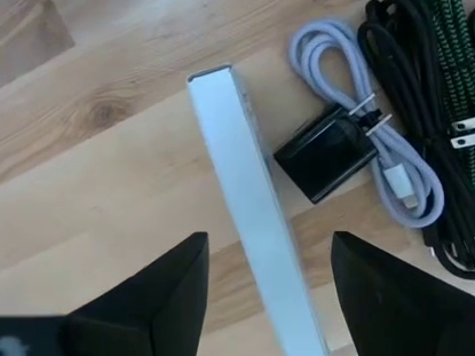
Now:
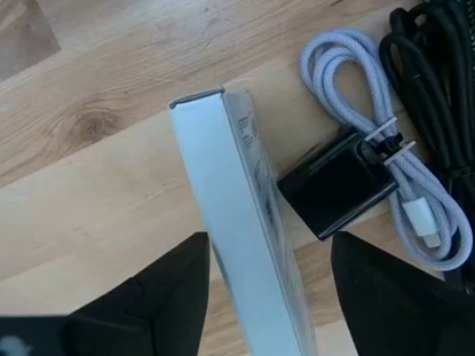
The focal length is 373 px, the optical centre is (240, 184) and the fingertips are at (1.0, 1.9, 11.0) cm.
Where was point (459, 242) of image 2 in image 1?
[433, 201]
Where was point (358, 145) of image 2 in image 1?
[343, 120]
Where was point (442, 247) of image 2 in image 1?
[419, 207]
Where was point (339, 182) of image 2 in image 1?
[327, 151]
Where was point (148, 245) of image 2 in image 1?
[160, 220]
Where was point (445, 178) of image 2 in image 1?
[419, 145]
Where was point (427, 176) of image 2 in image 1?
[403, 145]
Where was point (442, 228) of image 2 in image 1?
[418, 190]
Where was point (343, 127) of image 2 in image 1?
[329, 105]
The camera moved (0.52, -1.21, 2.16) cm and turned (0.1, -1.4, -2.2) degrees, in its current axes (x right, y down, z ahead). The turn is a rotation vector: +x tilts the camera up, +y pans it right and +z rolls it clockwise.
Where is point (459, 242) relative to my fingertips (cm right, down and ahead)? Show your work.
Match in image 1: (433, 201)
Lens distortion: small
Corrected for the turn = (433, 201) rotated by (-0.1, 1.4, 2.2) degrees = (444, 210)
Shift in y = 210 - 242 = -32 px
Pixels from centre = 210 - 184 = 26 px
Depth = (focal length * move down - pixels from centre * move ahead) / shift = (373 * (-1.21) - 26 * 2.16) / (-32) = (-451.33 - 56.16) / (-32) = -507.49 / (-32) = 15.9 cm
Right of the camera = (x - centre x) * depth / focal length = (459 - 240) * 15.9 / 373 = 9.3 cm
Down from the camera = (y - centre y) * depth / focal length = (242 - 184) * 15.9 / 373 = 2.5 cm
From the fingertips = (right, down, depth) - fingertips = (9.3, 2.5, 15.9) - (1.0, 1.9, 11.0) = (8.3, 0.6, 4.9) cm
Between the fingers? no
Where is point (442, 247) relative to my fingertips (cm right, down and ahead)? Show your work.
Match in image 1: (419, 207)
Lens distortion: small
Corrected for the turn = (419, 207) rotated by (-0.1, 1.4, 2.2) degrees = (429, 215)
Shift in y = 215 - 247 = -32 px
Pixels from centre = 215 - 184 = 31 px
Depth = (focal length * move down - pixels from centre * move ahead) / shift = (373 * (-1.21) - 31 * 2.16) / (-32) = (-451.33 - 66.96) / (-32) = -518.29 / (-32) = 16.2 cm
Right of the camera = (x - centre x) * depth / focal length = (442 - 240) * 16.2 / 373 = 8.8 cm
Down from the camera = (y - centre y) * depth / focal length = (247 - 184) * 16.2 / 373 = 2.7 cm
From the fingertips = (right, down, depth) - fingertips = (8.8, 2.7, 16.2) - (1.0, 1.9, 11.0) = (7.8, 0.8, 5.2) cm
Between the fingers? no
